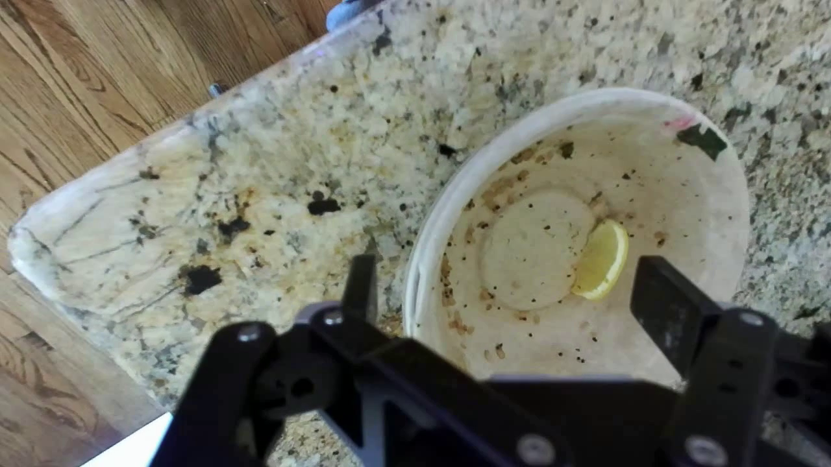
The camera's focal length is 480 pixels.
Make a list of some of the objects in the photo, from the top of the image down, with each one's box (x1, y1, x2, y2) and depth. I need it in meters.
1. white bowl: [404, 89, 749, 384]; 0.309 m
2. yellow lemon wedge: [571, 219, 628, 300]; 0.312 m

